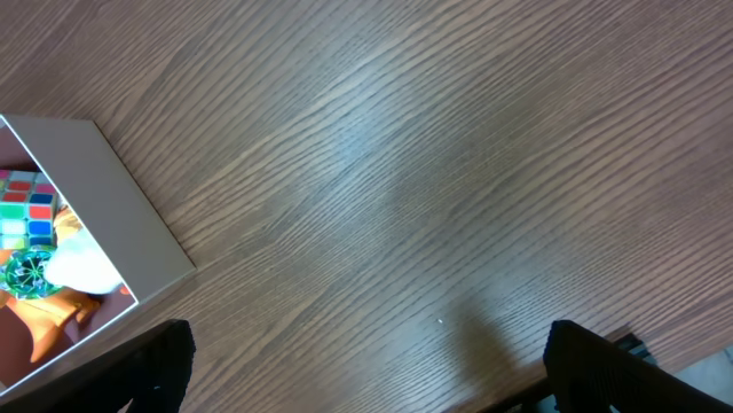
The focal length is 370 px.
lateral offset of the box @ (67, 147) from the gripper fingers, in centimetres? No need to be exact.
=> Close to 27 cm to the left.
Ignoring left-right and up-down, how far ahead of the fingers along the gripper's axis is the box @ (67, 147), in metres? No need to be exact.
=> Looks like 0.25 m.
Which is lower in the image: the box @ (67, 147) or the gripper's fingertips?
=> In the image, the gripper's fingertips appear lower than the box @ (67, 147).
